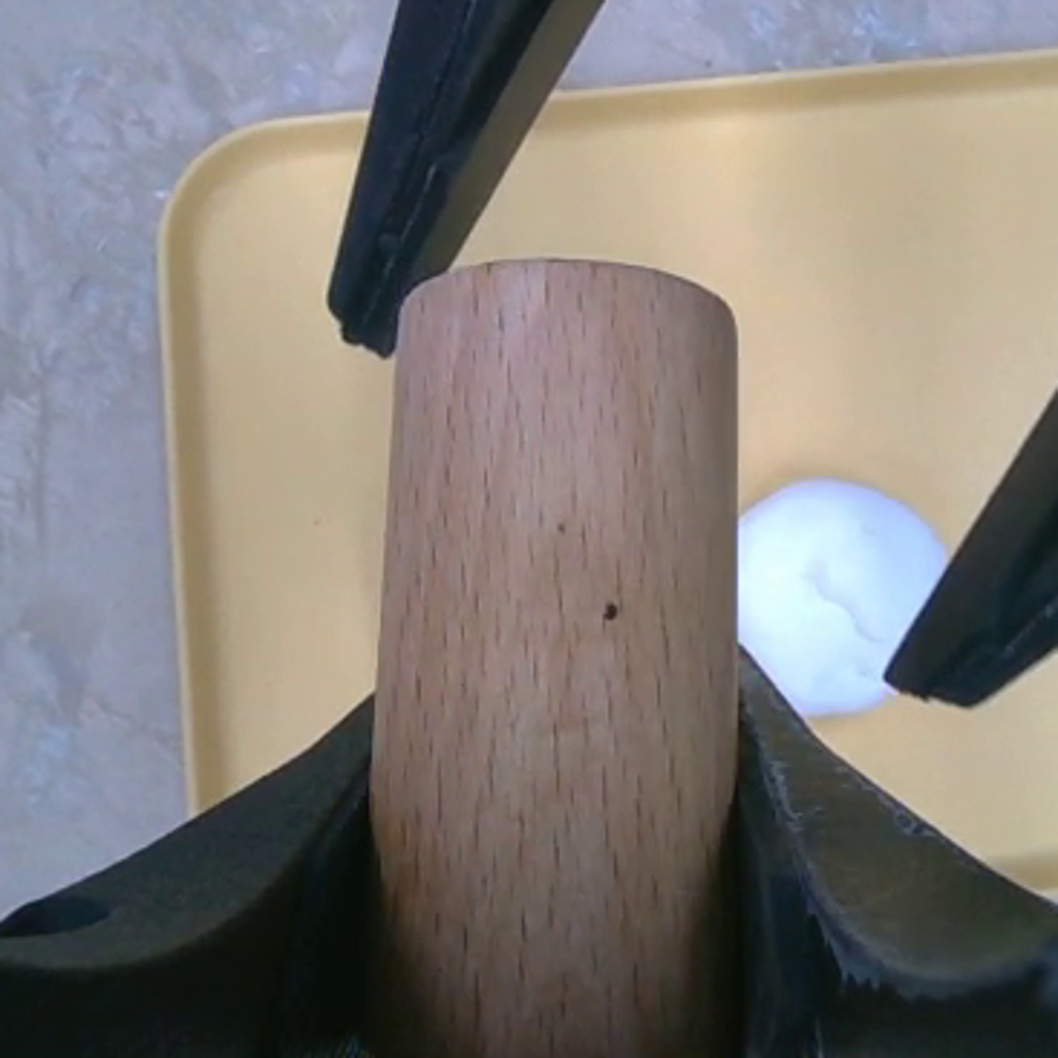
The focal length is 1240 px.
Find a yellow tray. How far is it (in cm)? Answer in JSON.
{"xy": [923, 209], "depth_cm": 34.4}
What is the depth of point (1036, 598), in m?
0.12
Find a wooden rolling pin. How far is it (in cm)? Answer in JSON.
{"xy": [552, 771], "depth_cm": 8.8}
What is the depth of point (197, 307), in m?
0.33
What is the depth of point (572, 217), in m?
0.34
